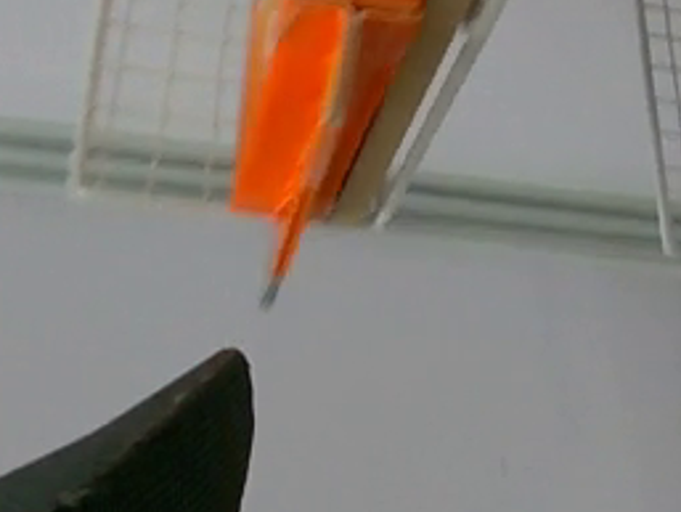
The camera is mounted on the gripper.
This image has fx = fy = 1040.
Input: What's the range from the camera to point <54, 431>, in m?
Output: 0.690 meters
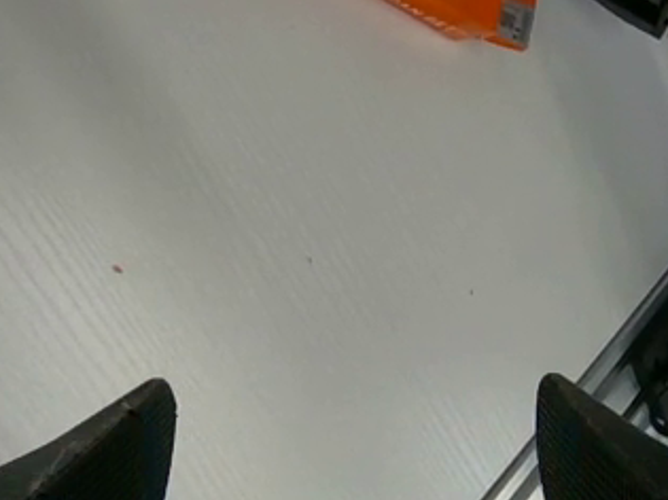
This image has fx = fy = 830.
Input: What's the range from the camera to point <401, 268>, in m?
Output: 0.375 meters
